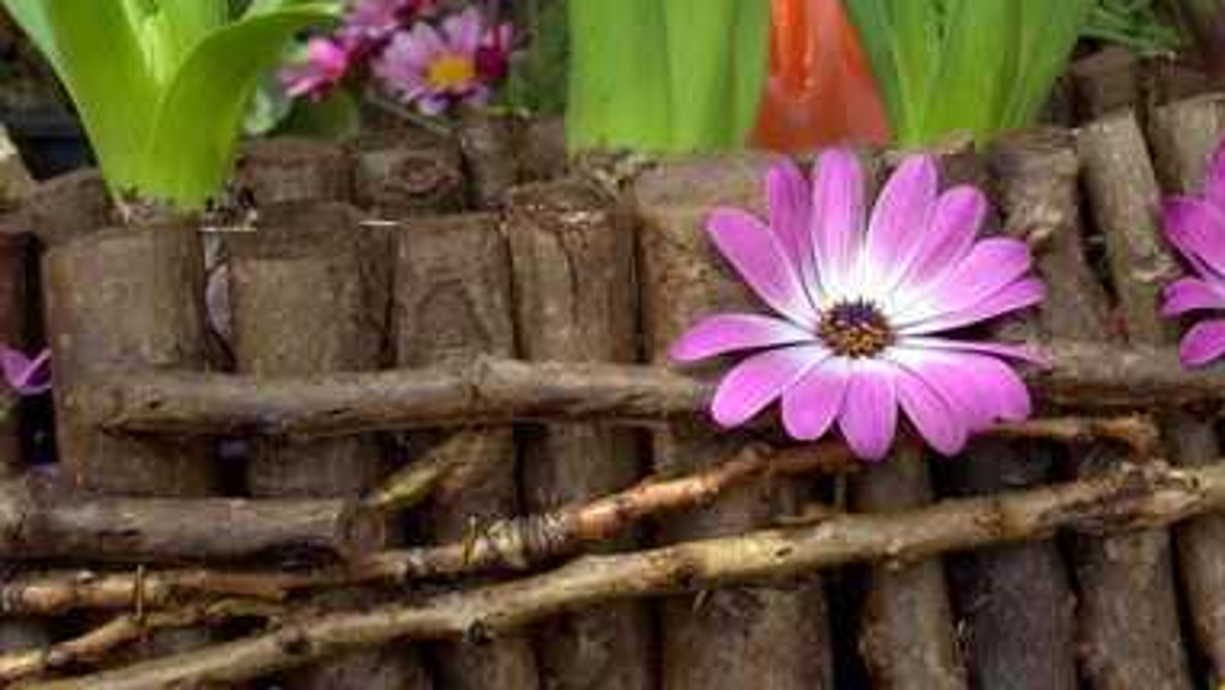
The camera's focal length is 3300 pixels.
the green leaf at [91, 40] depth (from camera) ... 25.2 inches.
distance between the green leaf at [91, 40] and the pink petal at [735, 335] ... 5.8 inches.
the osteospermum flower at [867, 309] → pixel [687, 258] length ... 1.4 inches.
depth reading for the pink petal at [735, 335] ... 23.2 inches.
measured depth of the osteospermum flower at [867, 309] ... 23.9 inches.
